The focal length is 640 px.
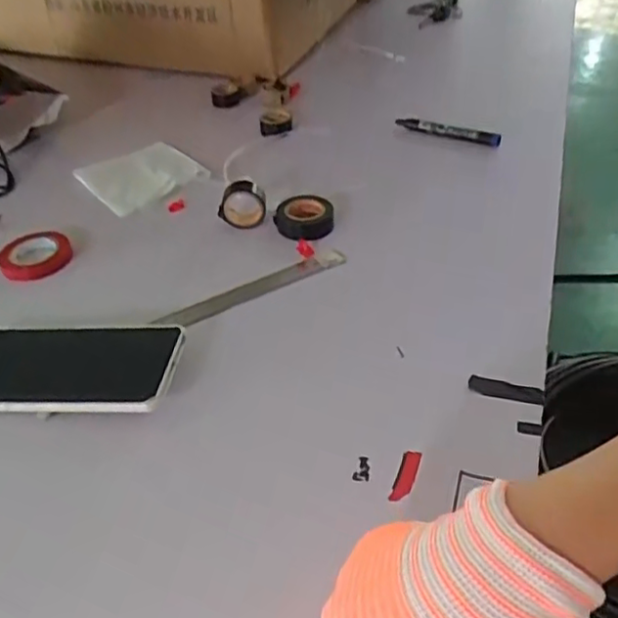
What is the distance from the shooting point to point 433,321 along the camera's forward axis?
3.046 feet

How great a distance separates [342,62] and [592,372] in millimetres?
700

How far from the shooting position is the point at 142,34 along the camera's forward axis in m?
0.925

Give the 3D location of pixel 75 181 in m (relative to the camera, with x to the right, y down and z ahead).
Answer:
(-0.251, -0.137, 0.695)

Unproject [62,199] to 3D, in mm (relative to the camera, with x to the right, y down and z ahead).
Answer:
(-257, -114, 672)

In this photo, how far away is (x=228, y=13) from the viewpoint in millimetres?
829

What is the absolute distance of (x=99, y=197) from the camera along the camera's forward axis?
26.42 inches

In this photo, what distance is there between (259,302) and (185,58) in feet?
1.814

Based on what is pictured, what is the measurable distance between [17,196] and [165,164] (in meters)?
0.157

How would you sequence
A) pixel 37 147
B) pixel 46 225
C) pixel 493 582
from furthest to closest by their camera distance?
pixel 37 147, pixel 46 225, pixel 493 582

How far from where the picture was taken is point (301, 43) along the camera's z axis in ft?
3.548

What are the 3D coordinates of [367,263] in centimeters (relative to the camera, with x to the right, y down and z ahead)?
(7.9, -6.2, 86.9)

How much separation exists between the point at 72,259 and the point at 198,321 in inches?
6.46

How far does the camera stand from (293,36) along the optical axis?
3.511 ft

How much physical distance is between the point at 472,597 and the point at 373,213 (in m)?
0.624

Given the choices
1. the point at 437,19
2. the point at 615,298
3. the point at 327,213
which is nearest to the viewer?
the point at 327,213

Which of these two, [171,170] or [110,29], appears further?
[110,29]

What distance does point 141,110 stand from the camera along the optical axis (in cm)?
85.0

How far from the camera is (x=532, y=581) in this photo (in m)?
0.219

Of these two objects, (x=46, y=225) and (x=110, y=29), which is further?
(x=110, y=29)

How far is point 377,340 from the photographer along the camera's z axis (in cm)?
94.6

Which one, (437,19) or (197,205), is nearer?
(197,205)
